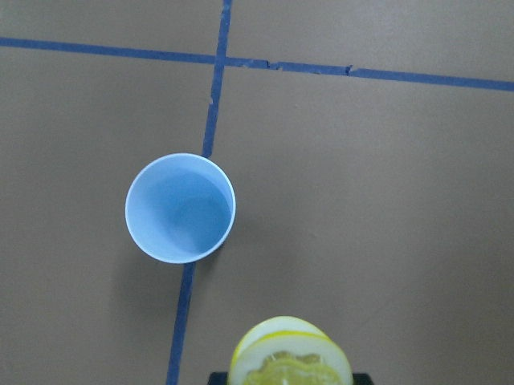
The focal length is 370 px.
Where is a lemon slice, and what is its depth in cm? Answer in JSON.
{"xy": [277, 353], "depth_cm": 13.2}
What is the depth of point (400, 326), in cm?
31.7
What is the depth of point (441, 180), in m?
0.344
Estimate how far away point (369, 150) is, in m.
0.351
